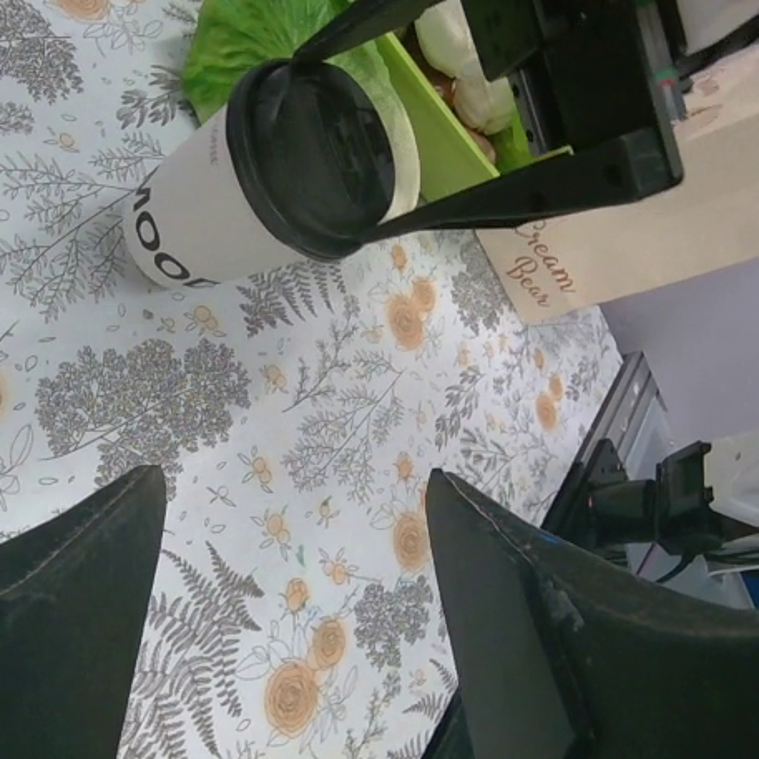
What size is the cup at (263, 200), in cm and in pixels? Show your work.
Real span ~ 12.9 cm
Edges: (183, 286), (364, 94)
Span in the image = sqrt((364 - 183)**2 + (286 - 94)**2) = 264 px
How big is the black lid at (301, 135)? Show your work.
Real span ~ 8.3 cm
Edges: (265, 63), (357, 247)
Span in the image = sqrt((357 - 265)**2 + (247 - 63)**2) = 206 px
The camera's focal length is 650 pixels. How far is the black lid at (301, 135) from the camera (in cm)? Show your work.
Distance from the camera = focal length * real span / span in the image = 650 * 8.3 / 206 = 26.2 cm
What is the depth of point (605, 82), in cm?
21.7
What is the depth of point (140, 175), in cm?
37.6
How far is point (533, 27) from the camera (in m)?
0.241
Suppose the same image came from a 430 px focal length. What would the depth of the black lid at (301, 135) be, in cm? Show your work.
Distance from the camera = focal length * real span / span in the image = 430 * 8.3 / 206 = 17.3 cm
